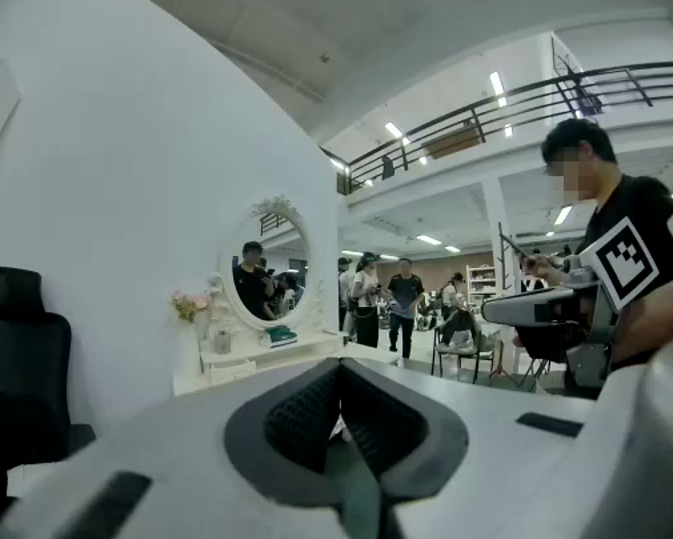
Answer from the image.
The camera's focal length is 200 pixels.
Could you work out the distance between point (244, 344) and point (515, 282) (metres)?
Roughly 2.46 m in a straight line.
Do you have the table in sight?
Yep.
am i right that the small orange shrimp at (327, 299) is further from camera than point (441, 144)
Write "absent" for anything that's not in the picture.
absent
